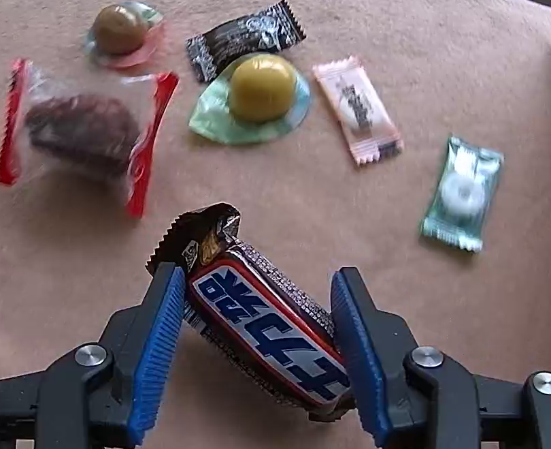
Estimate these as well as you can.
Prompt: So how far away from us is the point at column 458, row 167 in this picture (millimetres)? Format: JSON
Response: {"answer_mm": 156}

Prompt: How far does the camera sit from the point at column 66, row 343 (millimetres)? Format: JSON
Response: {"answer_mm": 142}

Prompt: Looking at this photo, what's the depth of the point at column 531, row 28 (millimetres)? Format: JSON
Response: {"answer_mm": 185}

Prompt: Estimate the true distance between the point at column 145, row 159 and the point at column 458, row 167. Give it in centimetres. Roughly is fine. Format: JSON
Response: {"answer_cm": 12}

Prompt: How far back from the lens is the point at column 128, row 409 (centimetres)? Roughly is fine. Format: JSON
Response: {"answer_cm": 7}

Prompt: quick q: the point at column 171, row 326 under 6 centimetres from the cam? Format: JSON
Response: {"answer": false}

